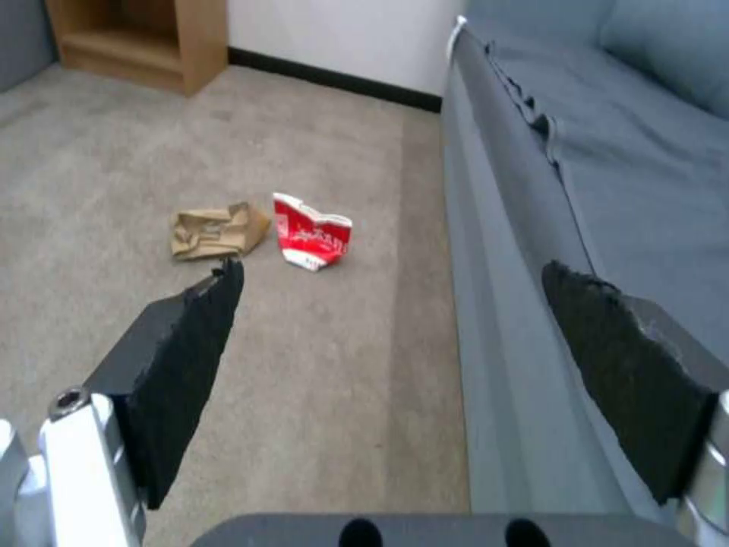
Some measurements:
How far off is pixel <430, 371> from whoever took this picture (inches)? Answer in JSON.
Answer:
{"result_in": 24.5}
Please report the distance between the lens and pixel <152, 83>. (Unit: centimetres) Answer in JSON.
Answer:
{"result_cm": 115.0}
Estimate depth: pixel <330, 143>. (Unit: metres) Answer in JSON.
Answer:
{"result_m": 1.111}
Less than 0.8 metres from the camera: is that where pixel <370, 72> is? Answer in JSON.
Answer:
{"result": false}
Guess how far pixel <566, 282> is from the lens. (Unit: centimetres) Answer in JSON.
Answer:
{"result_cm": 11.3}
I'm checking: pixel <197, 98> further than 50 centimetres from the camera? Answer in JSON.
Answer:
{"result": true}
